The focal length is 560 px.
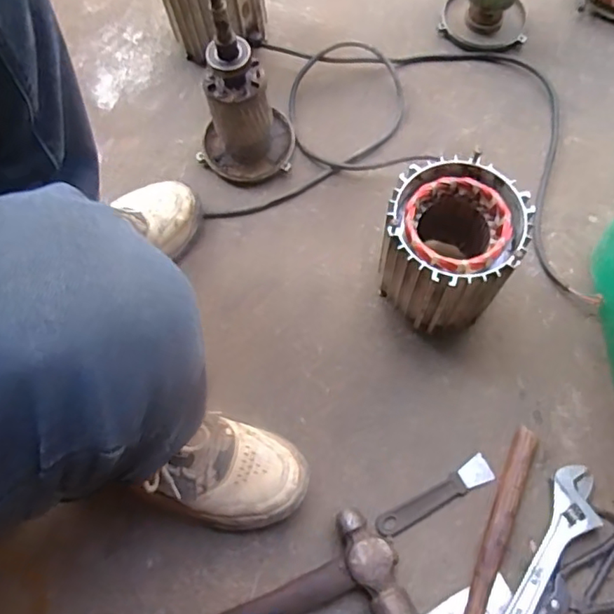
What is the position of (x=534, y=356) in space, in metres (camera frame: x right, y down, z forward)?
(0.283, 0.061, 0.689)

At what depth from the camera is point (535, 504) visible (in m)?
0.63

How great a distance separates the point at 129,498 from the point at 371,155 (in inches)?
21.19

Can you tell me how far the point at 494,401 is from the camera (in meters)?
0.67

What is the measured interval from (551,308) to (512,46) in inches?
16.41

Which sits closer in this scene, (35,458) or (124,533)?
(35,458)

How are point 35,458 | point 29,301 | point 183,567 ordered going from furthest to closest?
point 183,567, point 35,458, point 29,301

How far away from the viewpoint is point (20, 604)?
628 millimetres

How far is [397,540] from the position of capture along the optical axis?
0.63 meters

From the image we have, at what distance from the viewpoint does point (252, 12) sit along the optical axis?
804mm

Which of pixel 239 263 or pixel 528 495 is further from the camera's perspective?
pixel 239 263

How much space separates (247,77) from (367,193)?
227 millimetres

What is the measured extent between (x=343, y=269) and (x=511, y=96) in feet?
1.23

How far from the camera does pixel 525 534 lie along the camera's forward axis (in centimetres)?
62.7

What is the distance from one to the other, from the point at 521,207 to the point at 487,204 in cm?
3.7

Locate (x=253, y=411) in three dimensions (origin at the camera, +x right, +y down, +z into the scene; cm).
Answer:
(-6.4, 12.6, 68.3)

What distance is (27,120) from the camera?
1.598 feet

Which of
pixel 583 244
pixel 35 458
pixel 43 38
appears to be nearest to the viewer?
pixel 35 458

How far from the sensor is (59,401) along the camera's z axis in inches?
8.62

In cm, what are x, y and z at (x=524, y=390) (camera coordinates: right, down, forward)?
(26.5, 10.0, 67.5)

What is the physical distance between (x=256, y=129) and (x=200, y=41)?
0.22 metres

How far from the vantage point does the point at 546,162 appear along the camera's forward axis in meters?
0.77
